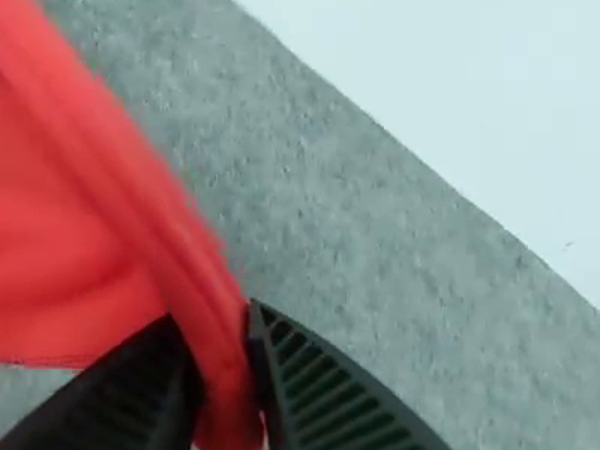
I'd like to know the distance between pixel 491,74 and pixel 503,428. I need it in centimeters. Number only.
17.1
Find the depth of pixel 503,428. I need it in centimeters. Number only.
34.2
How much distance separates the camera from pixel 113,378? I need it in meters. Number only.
0.101
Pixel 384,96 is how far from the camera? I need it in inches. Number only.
13.3
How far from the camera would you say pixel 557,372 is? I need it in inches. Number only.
14.9
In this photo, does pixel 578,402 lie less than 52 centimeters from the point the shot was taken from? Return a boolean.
true
